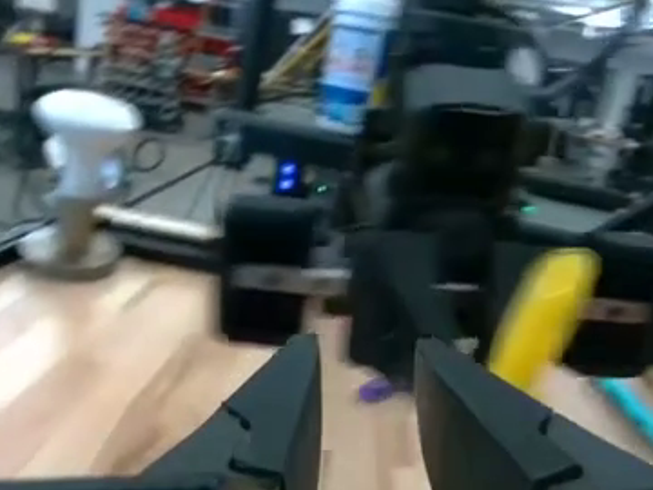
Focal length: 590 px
Let me know the depth of the spot at <156, 440>.
38.4 centimetres.
what is distance between the spot at <272, 86> and the spot at <109, 249>
55.4 centimetres.
What depth does the camera see the spot at <109, 249> at?
64.5 centimetres.
How far away from the viewer does the spot at <127, 316> sit?
54.1 centimetres.
How far into the scene is the spot at <272, 86>, counting from the camera?
109.1 centimetres.
Need depth of the spot at <329, 156> from the camera.
96.5 centimetres.
